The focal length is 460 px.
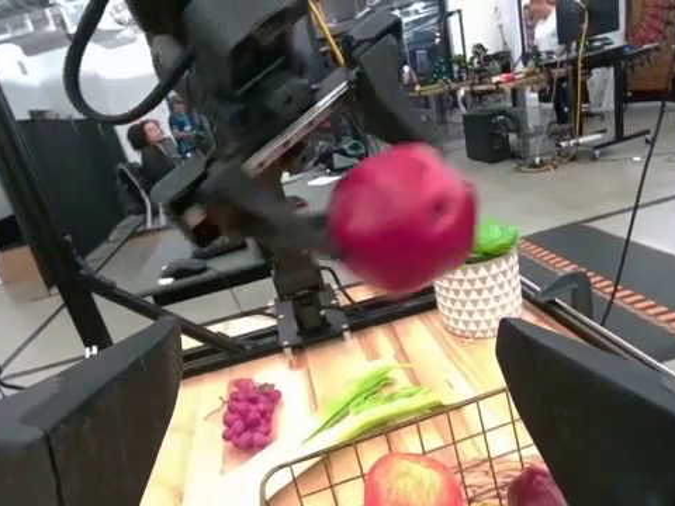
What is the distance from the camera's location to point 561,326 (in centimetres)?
70.4

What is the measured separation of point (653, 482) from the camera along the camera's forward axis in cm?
7.0

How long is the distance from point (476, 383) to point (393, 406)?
131 millimetres

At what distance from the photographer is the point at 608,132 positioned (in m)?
4.513

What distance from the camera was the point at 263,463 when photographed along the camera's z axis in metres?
0.501

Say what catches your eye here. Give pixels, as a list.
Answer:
- person (151, 138)

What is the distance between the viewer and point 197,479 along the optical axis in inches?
21.69

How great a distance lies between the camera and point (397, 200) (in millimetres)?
229

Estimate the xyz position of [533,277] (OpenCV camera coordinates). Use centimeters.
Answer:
(103.7, 13.1, 249.8)

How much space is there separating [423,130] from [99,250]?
17.039 ft

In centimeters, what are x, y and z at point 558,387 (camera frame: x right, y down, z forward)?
(4.2, 2.6, 8.9)

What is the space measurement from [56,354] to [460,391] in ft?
10.023

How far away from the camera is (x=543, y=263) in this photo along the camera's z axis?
263.7 cm

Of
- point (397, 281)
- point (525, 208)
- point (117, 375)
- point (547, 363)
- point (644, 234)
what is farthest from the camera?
point (525, 208)

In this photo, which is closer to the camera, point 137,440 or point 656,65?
point 137,440

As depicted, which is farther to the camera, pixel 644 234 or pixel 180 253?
pixel 644 234

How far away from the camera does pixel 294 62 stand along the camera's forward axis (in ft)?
0.898

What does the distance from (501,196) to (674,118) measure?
2.348m
